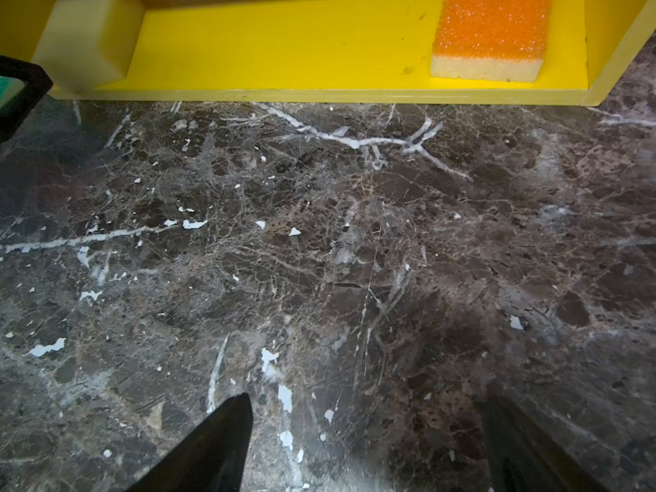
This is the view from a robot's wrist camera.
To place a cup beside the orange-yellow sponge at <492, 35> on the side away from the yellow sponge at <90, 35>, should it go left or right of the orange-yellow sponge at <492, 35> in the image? right
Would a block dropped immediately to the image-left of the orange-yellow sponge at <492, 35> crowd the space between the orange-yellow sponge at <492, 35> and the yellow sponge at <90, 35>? yes
